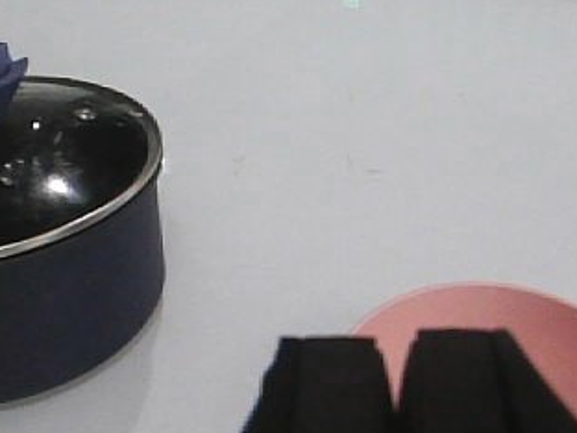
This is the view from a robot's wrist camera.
If I'm looking through this camera, how far away is the surface at x=250, y=58? I need it in inches. Use a full sentence.
Looking through the camera, the surface at x=250, y=58 is about 29.4 inches away.
depth from camera for the surface at x=550, y=148
I need it in inches. Tell me briefly.
The scene depth at the surface at x=550, y=148 is 24.0 inches.
Could you estimate how far the surface at x=337, y=187 is from the camera? I need it in inches. Use a full sentence.
From the lens, the surface at x=337, y=187 is about 22.9 inches away.
Depth of the surface at x=283, y=156 from the viewer? I need it in inches. Use a full sentence.
The picture puts the surface at x=283, y=156 at a depth of 24.3 inches.
Seen from the camera, which is farther off, the surface at x=147, y=141 or the surface at x=243, y=123? Use a full sentence.
Measured from the camera, the farther of the surface at x=147, y=141 and the surface at x=243, y=123 is the surface at x=243, y=123.
How far is the surface at x=307, y=67 from where the picture was taken? I need it in inches. Use a full sentence.
The distance from the camera to the surface at x=307, y=67 is 28.8 inches.
Measure the straight-line distance from the surface at x=337, y=187 to the surface at x=307, y=67. I need it in inches. Use a full sentence.
The distance of the surface at x=337, y=187 from the surface at x=307, y=67 is about 7.2 inches.
